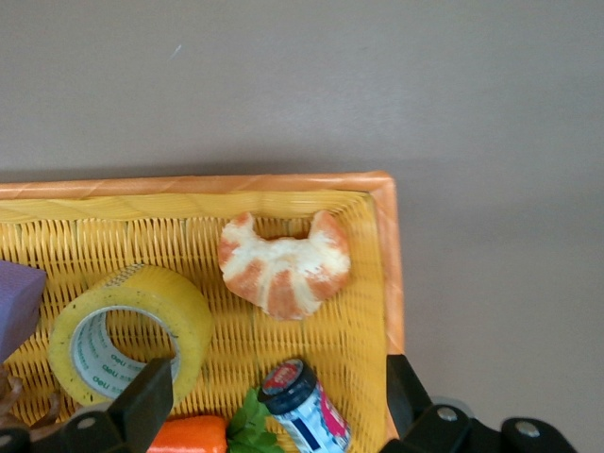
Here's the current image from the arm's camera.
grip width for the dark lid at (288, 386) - 4.5 centimeters
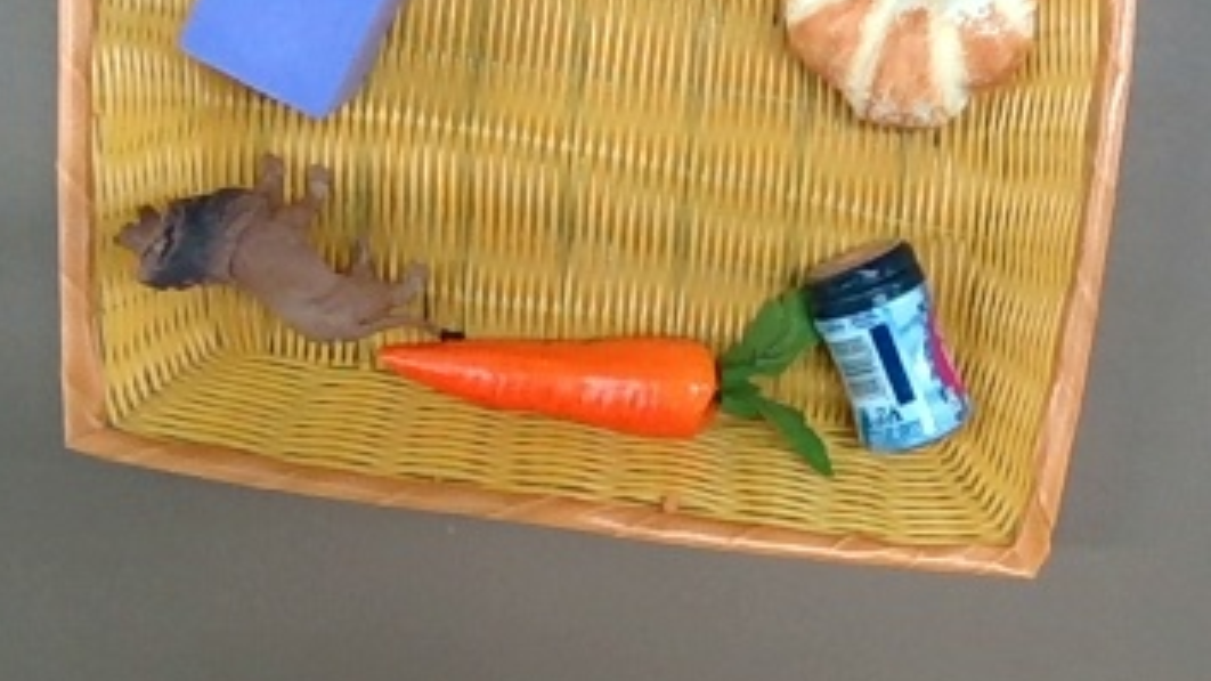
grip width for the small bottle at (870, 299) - 4.3 centimeters
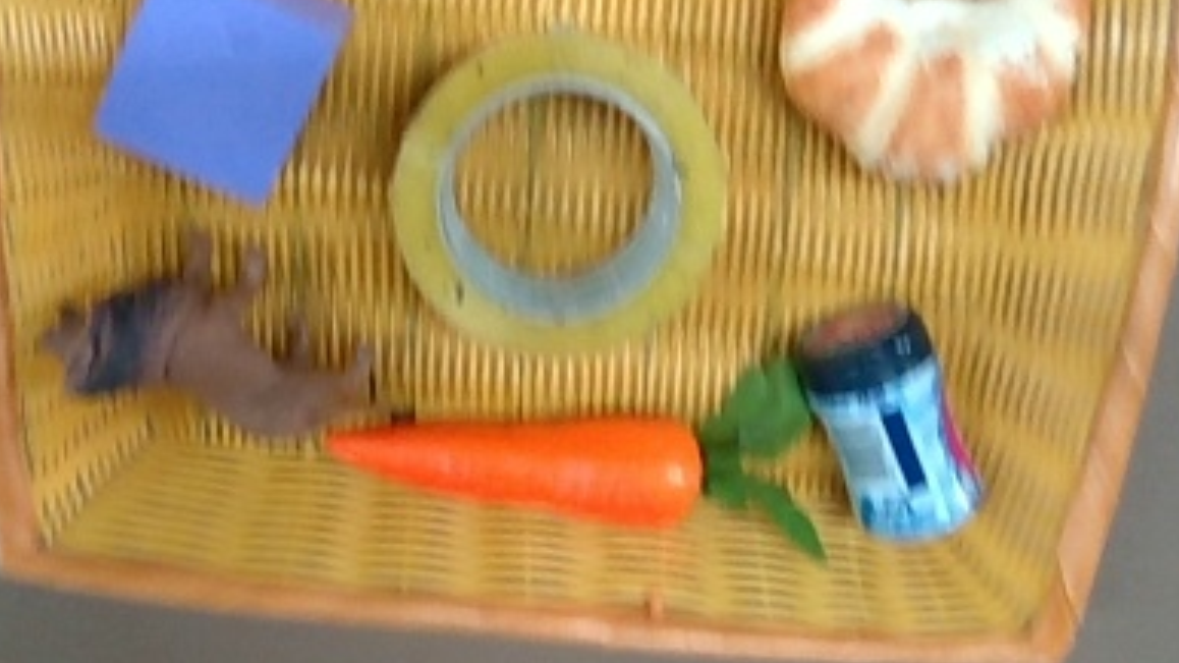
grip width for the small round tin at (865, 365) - 4.1 centimeters
